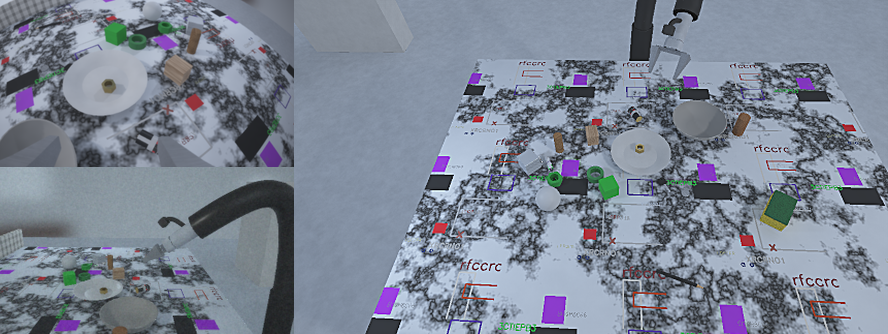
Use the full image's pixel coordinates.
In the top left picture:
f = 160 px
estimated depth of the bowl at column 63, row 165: 21.1 centimetres
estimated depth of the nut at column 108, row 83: 32.2 centimetres
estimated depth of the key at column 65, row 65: 35.7 centimetres
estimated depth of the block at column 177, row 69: 32.1 centimetres
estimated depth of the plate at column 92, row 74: 34.2 centimetres
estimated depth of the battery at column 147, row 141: 23.7 centimetres
